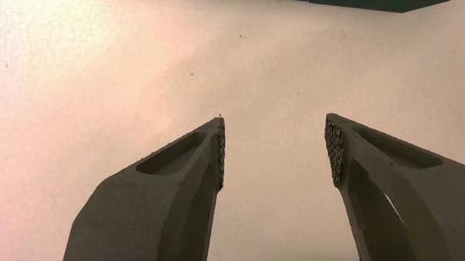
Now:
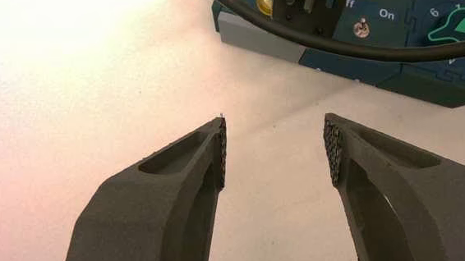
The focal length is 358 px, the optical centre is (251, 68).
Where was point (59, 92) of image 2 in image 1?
out of view
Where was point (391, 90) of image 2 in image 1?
[328, 4]
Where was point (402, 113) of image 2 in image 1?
[344, 28]
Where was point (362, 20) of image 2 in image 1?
out of view
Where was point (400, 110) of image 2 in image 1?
[342, 25]
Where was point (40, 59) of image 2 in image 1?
out of view
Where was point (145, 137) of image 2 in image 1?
[32, 120]
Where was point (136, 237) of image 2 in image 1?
on the gripper
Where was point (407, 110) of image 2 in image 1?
[350, 23]
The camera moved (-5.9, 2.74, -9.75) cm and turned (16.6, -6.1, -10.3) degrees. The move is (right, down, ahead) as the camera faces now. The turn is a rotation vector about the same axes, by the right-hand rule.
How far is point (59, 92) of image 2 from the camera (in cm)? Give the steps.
In image 1: out of view, so can't triangulate
Depth by eye ≈ 44.1 cm
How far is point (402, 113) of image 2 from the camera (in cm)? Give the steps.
In image 1: (344, 28)
Lens distortion: small
Corrected for the turn = (344, 28) rotated by (-16.6, 6.1, 10.3) degrees = (384, 155)
Parallax in y = 155 − 113 = 42 px
Pixels from centre = 155 − 68 = 87 px
Depth = (focal length × move down − pixels from centre × move ahead) ÷ parallax = (358 × 2.74 − 87 × (-9.75)) ÷ 42 = (980.92 − (-848.25)) ÷ 42 = 1829.17 ÷ 42 = 43.6 cm
